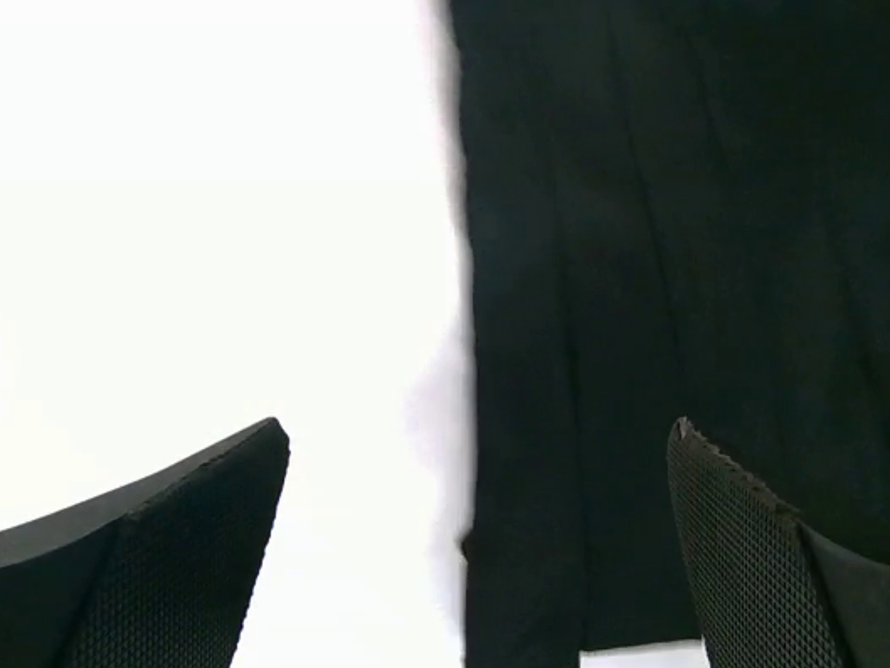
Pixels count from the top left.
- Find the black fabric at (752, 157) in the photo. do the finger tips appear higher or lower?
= lower
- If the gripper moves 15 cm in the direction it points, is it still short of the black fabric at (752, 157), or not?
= yes
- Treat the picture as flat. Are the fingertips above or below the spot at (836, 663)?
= above
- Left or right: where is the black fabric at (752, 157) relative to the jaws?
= right
